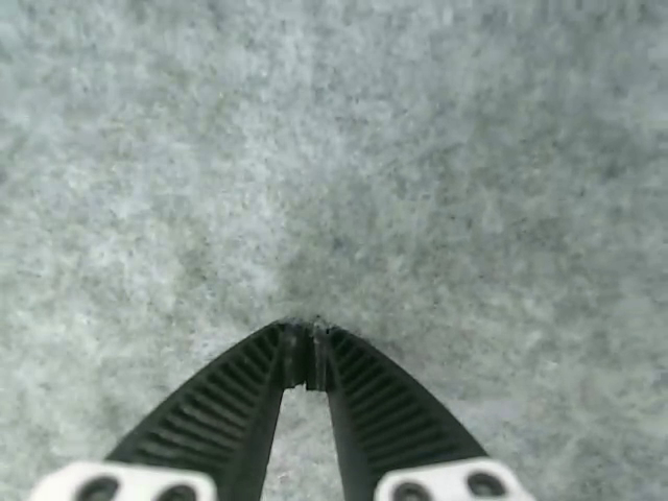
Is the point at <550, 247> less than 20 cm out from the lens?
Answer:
Yes.
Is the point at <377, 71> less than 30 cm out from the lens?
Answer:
Yes.
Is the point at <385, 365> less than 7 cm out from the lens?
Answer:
No.
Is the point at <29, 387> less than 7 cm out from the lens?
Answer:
No.
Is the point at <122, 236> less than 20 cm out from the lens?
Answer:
Yes.
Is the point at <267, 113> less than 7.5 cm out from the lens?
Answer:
No.
